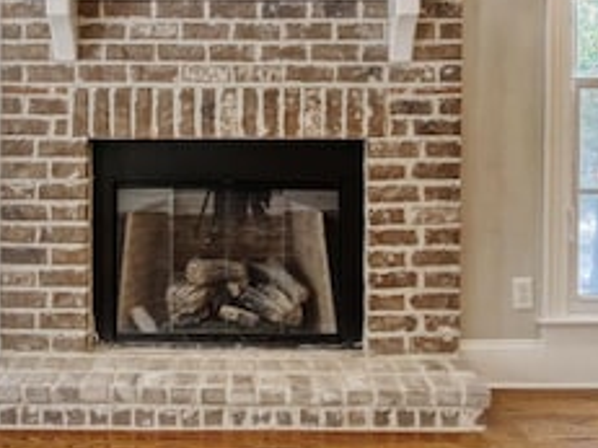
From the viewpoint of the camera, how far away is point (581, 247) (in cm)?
369

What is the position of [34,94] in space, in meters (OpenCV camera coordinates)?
(-0.96, -0.47, 3.39)

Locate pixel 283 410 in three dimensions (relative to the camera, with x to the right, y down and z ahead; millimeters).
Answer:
(-55, 599, 3220)

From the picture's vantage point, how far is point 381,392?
323 cm

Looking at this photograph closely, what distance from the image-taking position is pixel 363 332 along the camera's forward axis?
11.8 feet

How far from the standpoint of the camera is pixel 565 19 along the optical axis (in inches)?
138

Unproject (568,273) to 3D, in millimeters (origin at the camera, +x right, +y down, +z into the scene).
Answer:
(1002, 172, 3659)

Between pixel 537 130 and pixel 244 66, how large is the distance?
1123mm

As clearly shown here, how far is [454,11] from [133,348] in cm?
170

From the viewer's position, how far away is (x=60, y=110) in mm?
3402

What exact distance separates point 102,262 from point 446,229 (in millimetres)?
1272

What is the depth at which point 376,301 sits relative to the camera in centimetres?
352

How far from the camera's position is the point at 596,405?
3.53 m

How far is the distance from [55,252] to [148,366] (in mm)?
538

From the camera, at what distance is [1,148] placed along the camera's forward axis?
3.43 m

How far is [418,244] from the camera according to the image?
11.5 feet

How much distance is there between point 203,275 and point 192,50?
85cm

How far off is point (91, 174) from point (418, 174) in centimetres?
119
